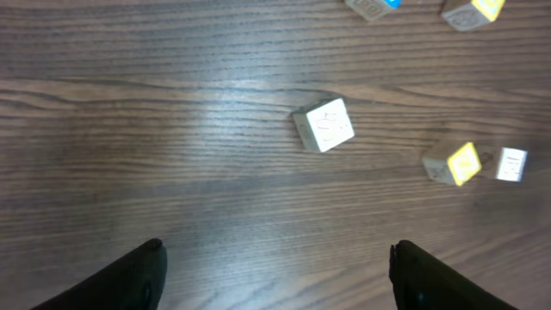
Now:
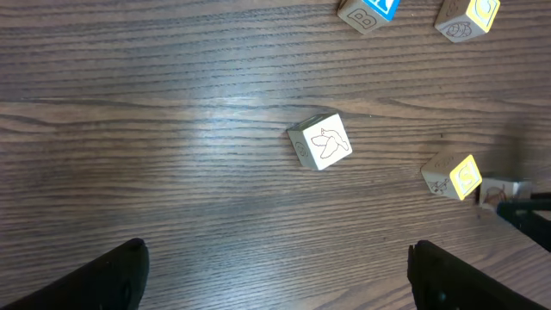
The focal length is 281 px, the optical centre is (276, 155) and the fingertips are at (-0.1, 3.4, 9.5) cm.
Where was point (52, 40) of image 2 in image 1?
[72, 22]
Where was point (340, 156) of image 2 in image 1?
[342, 139]
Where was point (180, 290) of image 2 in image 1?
[188, 261]
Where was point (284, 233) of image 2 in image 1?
[287, 212]
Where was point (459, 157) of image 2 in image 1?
[459, 145]
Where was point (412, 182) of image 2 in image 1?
[412, 168]
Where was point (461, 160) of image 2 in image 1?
[461, 148]
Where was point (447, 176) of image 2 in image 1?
[446, 164]
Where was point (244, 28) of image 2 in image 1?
[253, 13]
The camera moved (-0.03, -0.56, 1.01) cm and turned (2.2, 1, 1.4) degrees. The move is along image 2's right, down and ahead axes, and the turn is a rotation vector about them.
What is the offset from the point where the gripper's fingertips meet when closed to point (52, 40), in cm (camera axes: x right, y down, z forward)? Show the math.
In image 1: (72, 22)
Lens distortion: small
Without the rotation = (72, 22) rotated by (-2.2, -1, -1.4) degrees = (65, 38)
Parallax in x = 65 − 52 = 13 px
Pixels from centre = 65 − 276 = -211 px
Depth = (focal length × move right − pixels from centre × move ahead) / parallax = (281 × (-0.03) − (-211) × 1.01) / 13 = (-8.43 − (-213.11)) / 13 = 204.68 / 13 = 15.7 cm
Right of the camera ≈ -12.7 cm
Down from the camera ≈ -6.6 cm
Offset = (right, down, depth) − fingertips = (-12.7, -6.6, 15.7) − (-0.1, 3.4, 9.5) = (-12.6, -10.0, 6.2) cm
Between the fingers? no
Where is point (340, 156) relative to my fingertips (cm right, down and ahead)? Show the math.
In image 1: (342, 139)
Lens distortion: small
Without the rotation = (342, 139) rotated by (-2.2, -1, -1.4) degrees = (336, 148)
Parallax in y = 148 − 156 = -8 px, too small to triangulate
Depth by eye ≈ 19.4 cm
Right of the camera = (x − centre x) × depth / focal length = (340 − 276) × 19.4 / 281 = 4.4 cm
Down from the camera = (y − centre y) × depth / focal length = (156 − 155) × 19.4 / 281 = 0.1 cm
Offset = (right, down, depth) − fingertips = (4.4, 0.1, 19.4) − (-0.1, 3.4, 9.5) = (4.5, -3.3, 9.9) cm
Between the fingers? no
